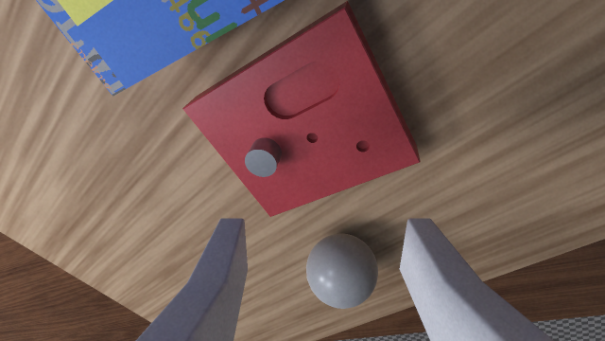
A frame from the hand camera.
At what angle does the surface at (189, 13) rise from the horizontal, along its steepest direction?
0°
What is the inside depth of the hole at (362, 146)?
0.3 centimeters
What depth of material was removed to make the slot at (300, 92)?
0.4 centimeters
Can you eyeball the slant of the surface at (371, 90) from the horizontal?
0°
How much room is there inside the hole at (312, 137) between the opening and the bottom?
0.3 centimeters
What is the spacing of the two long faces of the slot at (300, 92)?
1.8 centimeters
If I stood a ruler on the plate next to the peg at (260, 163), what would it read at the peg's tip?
1.1 centimeters
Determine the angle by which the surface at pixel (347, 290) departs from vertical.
66°
